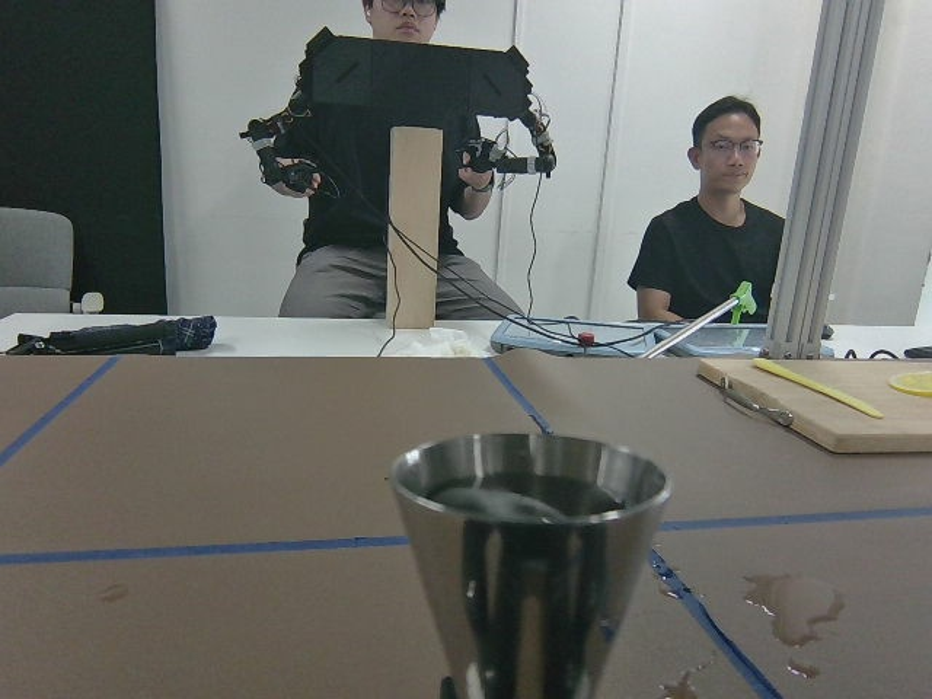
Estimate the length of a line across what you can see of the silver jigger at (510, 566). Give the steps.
Real size ≈ 4.4 cm
Opposite edges: (418, 566), (641, 566)
Size in pixels = 641 - 418 = 223 px
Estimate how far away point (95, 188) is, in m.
2.232
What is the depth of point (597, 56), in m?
2.624
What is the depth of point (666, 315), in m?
1.963
